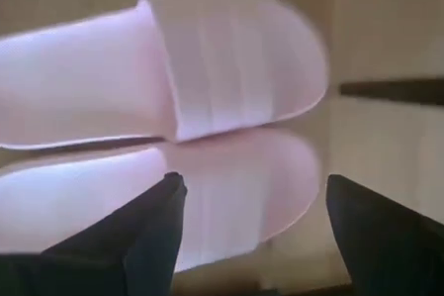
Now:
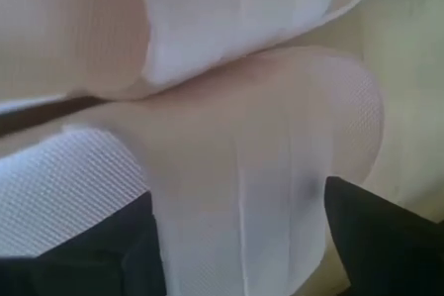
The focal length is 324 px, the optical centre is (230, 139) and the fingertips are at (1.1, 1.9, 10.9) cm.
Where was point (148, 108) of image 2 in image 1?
[179, 148]
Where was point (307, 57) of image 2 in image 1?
[272, 135]
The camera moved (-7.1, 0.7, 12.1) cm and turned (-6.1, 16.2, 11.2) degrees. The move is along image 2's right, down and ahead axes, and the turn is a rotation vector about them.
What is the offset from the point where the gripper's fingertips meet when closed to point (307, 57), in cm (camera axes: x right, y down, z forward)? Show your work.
Same point in image 1: (272, 135)
Lens distortion: small
Without the rotation = (272, 135) rotated by (6.1, -16.2, -11.2) degrees = (175, 101)
Disparity in x = 175 - 307 = -132 px
Pixels from centre = 175 - 230 = -55 px
Depth = (focal length · move right - pixels from centre · move ahead) / disparity = (324 · (-7.1) - (-55) · 12.1) / (-132) = (-2300.4 - (-665.5)) / (-132) = -1634.9 / (-132) = 12.4 cm
Right of the camera = (x - centre x) · depth / focal length = (307 - 230) · 12.4 / 324 = 2.9 cm
Down from the camera = (y - centre y) · depth / focal length = (57 - 139) · 12.4 / 324 = -3.1 cm
Offset = (right, down, depth) - fingertips = (2.9, -3.1, 12.4) - (1.1, 1.9, 10.9) = (1.8, -5.0, 1.5) cm
If I closed now, would that point be between the fingertips? no
